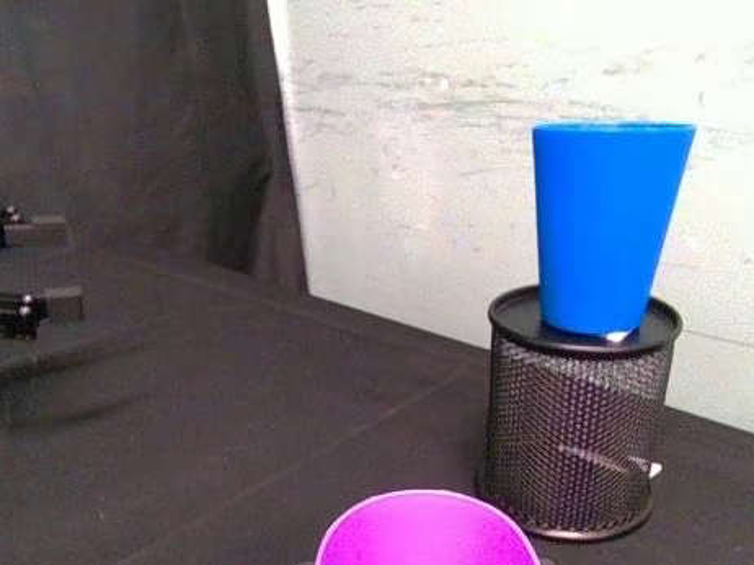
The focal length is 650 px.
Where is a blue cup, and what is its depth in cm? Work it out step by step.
Pixel: (609, 178)
Opposite edges: (537, 228), (666, 228)
Span in the image = 666 - 537 = 129 px
Real span ≈ 5.0 cm
Distance = focal length * real span / span in the image = 650 * 5.0 / 129 = 25.2 cm
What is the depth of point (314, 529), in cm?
31.1
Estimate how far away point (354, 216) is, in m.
0.98
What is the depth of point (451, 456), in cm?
36.8
